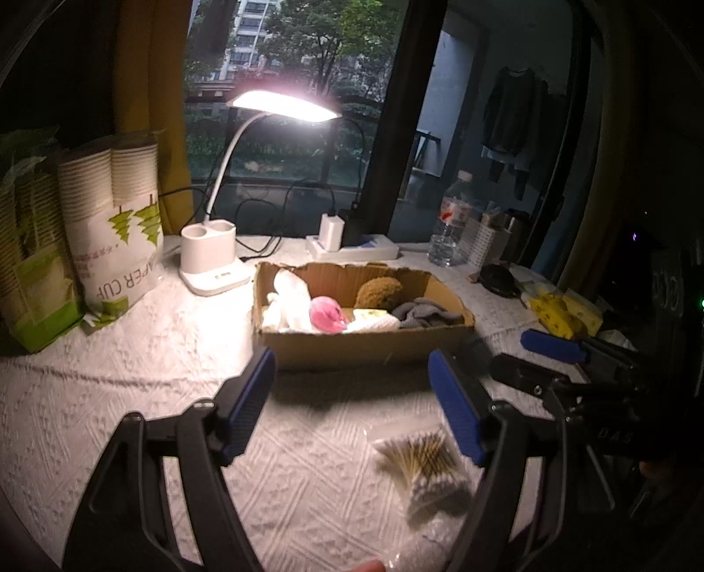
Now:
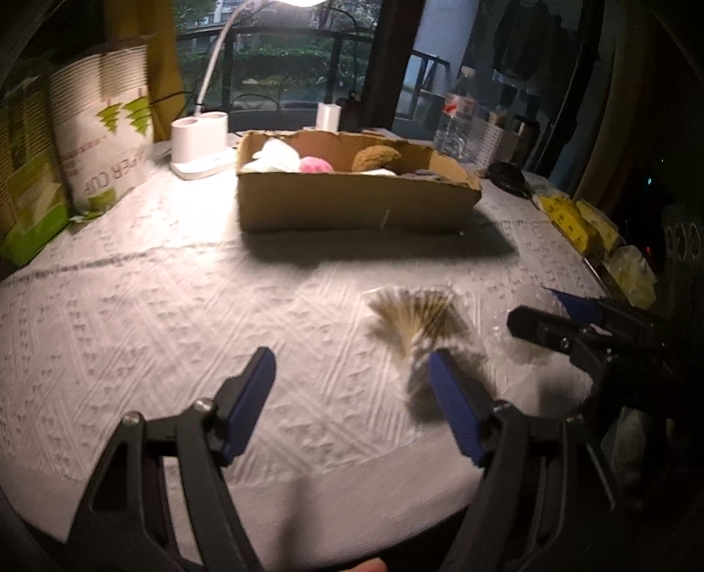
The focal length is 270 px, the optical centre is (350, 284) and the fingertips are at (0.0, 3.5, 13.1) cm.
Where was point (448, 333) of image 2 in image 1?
[440, 471]
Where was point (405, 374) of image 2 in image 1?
[407, 502]
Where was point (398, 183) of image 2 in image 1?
[400, 335]
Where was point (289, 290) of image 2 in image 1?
[308, 433]
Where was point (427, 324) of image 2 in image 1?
[424, 465]
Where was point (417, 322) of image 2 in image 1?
[416, 465]
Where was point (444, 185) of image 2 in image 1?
[441, 328]
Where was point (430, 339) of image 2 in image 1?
[425, 478]
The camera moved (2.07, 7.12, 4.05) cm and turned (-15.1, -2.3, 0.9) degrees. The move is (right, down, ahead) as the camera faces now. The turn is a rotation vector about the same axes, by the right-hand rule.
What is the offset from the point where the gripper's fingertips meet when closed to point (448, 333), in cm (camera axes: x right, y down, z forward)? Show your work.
Same point in image 1: (440, 471)
Lens distortion: too large to triangulate
Depth by eye ≈ 16.9 cm
Right of the camera ≈ 6.5 cm
Down from the camera ≈ 3.3 cm
From the fingertips = (right, down, depth) - fingertips = (6.5, 3.3, 16.9) - (0.0, 3.5, 13.1) = (6.5, -0.2, 3.8) cm
Between the fingers? no
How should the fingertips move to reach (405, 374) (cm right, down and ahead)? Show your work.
Same point in image 1: (407, 502)
Lens distortion: too large to triangulate
Depth by eye ≈ 15.3 cm
Right of the camera ≈ 3.3 cm
Down from the camera ≈ 5.4 cm
From the fingertips = (right, down, depth) - fingertips = (3.3, 5.4, 15.3) - (0.0, 3.5, 13.1) = (3.3, 1.9, 2.2) cm
Between the fingers? no
